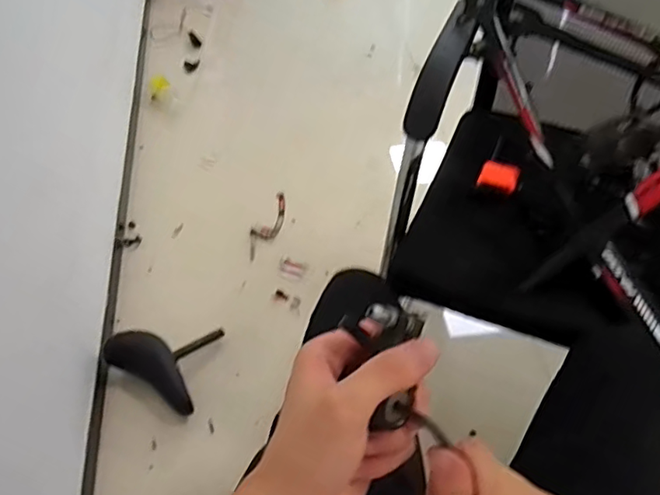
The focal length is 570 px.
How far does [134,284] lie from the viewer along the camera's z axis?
1.345 meters

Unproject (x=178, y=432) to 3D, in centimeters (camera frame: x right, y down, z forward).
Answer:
(-30.1, 36.8, 109.8)

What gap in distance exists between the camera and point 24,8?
1.282m

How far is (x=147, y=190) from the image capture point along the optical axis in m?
1.536

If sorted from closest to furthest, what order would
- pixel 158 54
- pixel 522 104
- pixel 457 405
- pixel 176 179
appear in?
1. pixel 522 104
2. pixel 457 405
3. pixel 176 179
4. pixel 158 54

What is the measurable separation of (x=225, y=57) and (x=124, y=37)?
14.44 inches

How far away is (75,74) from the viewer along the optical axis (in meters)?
1.470

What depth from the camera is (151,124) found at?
172.4cm

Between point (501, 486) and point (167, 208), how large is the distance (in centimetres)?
133.3

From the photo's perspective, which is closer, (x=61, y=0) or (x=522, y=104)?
(x=522, y=104)

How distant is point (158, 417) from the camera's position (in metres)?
1.101

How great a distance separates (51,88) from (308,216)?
2.242 feet

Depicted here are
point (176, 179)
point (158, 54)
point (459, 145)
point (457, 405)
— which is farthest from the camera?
point (158, 54)

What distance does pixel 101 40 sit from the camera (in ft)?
5.197

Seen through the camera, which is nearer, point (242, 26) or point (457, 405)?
point (457, 405)

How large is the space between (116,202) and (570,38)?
105.7 centimetres

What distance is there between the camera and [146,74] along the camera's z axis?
190.8 centimetres

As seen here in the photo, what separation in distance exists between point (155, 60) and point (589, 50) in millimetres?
1487

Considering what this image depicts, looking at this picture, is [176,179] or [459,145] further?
[176,179]

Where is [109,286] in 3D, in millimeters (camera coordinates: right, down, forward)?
(-496, 90, 1260)

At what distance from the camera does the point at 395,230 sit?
0.848 metres

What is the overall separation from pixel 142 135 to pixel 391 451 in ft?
5.167

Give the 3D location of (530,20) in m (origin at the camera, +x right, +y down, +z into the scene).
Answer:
(0.303, -0.342, 0.908)
